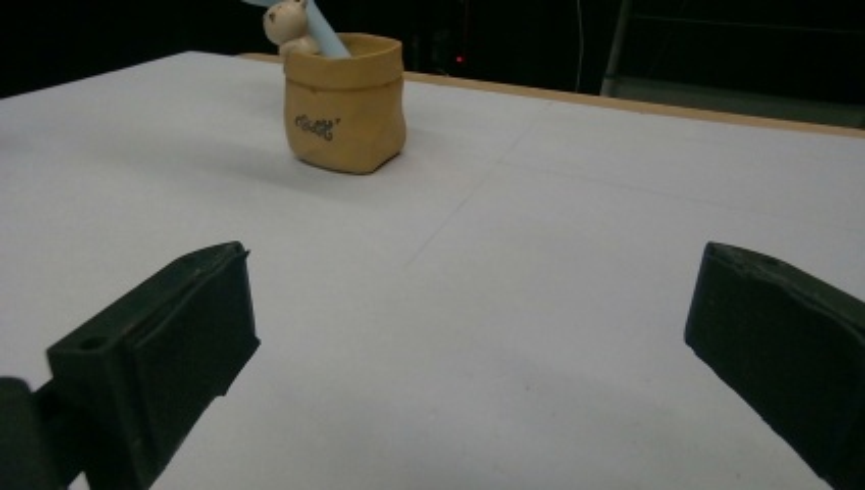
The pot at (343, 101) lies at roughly 11 in from the camera.
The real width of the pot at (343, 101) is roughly 3 in.
